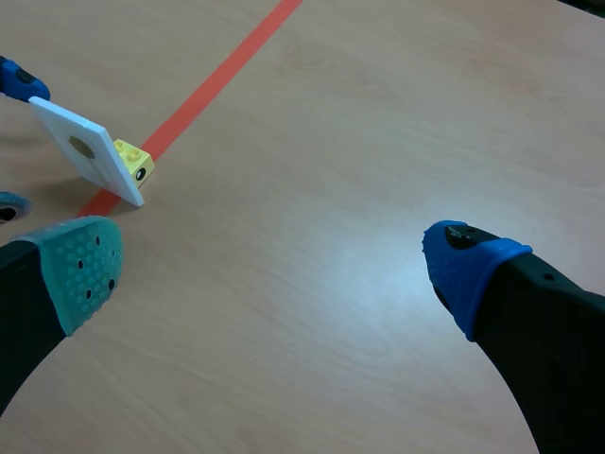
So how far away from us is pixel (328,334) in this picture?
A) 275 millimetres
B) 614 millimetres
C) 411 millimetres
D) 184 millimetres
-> A)
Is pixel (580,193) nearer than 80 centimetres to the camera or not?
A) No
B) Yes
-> B)
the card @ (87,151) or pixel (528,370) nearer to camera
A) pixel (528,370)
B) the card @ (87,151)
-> A)
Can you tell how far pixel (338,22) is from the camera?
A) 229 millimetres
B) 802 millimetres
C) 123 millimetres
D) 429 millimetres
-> D)
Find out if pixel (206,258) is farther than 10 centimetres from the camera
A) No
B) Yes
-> B)
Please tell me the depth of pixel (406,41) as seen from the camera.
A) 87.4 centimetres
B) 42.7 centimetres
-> B)
